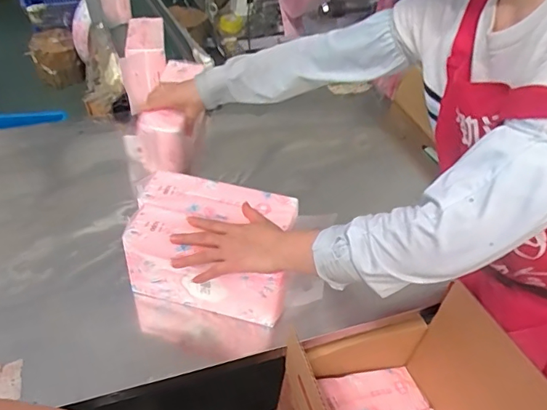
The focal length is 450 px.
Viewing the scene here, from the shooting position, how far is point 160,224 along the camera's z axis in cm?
69.6

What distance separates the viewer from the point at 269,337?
750mm

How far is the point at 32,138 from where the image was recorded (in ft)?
3.43

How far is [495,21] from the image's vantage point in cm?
56.9

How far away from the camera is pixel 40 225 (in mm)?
864

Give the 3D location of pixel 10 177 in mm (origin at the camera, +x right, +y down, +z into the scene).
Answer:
(-571, -59, 927)

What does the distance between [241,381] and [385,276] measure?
2.545 ft

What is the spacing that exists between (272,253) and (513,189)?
0.993 ft

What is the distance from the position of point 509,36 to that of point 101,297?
0.75 meters

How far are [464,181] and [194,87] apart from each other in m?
0.59

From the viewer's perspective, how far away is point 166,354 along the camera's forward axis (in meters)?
0.84

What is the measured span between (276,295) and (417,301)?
0.859 feet

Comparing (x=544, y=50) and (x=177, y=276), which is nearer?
(x=544, y=50)

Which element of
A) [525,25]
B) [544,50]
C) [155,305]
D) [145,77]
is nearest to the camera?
[544,50]

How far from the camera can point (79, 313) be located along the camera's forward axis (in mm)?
824

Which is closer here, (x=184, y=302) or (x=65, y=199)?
(x=184, y=302)

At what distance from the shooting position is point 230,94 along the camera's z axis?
0.91m

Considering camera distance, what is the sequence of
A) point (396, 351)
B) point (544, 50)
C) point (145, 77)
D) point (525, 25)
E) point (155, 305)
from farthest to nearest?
1. point (145, 77)
2. point (396, 351)
3. point (155, 305)
4. point (525, 25)
5. point (544, 50)

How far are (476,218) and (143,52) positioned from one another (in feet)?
2.69

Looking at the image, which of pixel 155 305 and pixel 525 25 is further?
pixel 155 305

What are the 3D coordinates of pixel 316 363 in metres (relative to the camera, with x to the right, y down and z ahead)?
(0.072, 0.274, 0.774)

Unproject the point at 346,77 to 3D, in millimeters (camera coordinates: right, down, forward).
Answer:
(122, -217, 809)

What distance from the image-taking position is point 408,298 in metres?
0.78
